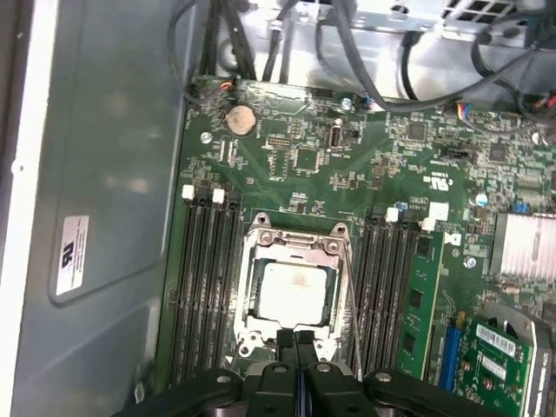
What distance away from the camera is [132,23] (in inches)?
6.09

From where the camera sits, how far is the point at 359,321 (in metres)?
0.240

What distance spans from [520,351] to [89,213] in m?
0.217

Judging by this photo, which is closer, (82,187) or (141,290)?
(82,187)

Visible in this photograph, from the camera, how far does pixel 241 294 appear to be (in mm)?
242

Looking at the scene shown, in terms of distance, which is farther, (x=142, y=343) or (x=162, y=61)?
(x=142, y=343)

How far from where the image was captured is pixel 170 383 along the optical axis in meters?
0.242

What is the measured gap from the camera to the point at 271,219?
0.242 meters

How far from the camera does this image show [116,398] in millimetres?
200

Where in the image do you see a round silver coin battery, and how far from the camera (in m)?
(241,118), 0.236 m

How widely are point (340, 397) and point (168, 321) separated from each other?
0.179 meters

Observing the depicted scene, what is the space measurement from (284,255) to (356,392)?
141 millimetres

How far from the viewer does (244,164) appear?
0.796 feet

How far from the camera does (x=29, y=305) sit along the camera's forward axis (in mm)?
114

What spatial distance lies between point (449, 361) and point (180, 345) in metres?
0.187

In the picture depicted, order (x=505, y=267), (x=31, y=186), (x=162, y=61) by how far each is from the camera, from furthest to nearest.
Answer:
(x=505, y=267)
(x=162, y=61)
(x=31, y=186)

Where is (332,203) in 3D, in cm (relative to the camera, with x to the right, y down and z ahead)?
(3.9, -0.6, 24.1)

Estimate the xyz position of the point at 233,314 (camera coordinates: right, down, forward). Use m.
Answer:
(-0.030, 0.072, 0.243)
